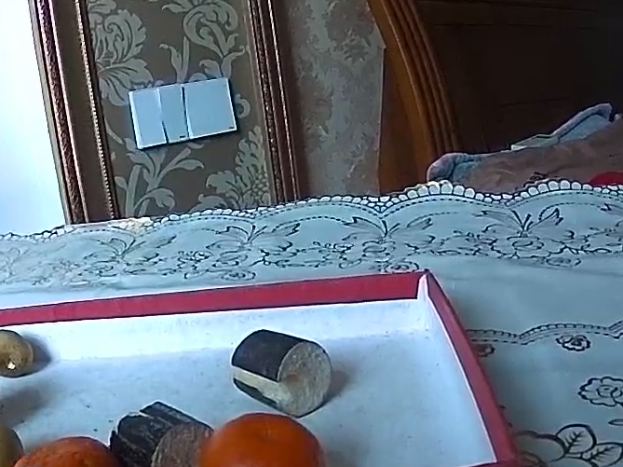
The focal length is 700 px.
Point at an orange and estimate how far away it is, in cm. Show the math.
Location: (263, 452)
Opposite edges: (199, 455), (321, 449)
Size in pixels = sqrt((321 - 199)^2 + (455 - 449)^2) = 122 px
Physical size: about 4.1 cm
Depth = focal length * physical size / size in pixels = 700 * 4.1 / 122 = 23.5 cm
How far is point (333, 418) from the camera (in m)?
0.299
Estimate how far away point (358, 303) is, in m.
0.370
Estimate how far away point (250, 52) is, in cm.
108.1
